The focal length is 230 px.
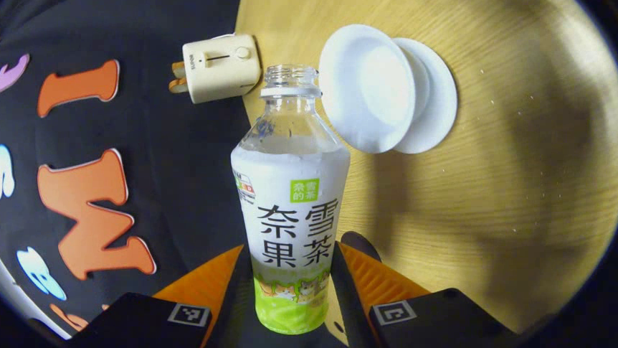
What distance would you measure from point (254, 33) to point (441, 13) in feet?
1.53

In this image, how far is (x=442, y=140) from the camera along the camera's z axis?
6.14 inches

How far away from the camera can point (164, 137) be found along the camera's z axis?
51.5 centimetres

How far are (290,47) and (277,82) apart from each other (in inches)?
11.22

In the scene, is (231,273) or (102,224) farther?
(102,224)

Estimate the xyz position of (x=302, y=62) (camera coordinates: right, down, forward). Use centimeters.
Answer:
(-0.7, -18.5, 29.9)

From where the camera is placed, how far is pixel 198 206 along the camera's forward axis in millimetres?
527

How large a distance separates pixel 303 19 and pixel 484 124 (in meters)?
0.29

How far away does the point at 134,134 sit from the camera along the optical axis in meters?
0.47

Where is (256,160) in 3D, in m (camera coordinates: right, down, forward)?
(-0.021, -0.006, 0.088)

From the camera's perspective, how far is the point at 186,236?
1.636ft

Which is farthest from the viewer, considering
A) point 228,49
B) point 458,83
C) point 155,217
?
point 155,217

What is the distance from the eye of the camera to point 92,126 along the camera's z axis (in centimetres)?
41.1

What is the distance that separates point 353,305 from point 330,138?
0.275 feet

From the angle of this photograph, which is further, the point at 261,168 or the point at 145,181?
the point at 145,181

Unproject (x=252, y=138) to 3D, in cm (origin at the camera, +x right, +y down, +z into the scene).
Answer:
(-2.4, -1.7, 9.7)

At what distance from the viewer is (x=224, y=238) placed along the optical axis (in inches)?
21.31

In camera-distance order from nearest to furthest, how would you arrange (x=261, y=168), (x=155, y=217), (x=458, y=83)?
(x=261, y=168), (x=458, y=83), (x=155, y=217)

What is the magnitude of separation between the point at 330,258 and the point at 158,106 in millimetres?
639

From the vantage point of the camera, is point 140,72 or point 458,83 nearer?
point 458,83

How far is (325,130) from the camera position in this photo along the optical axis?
4.00 inches

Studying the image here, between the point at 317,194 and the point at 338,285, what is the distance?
0.06 metres

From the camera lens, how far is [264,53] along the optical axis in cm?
40.9
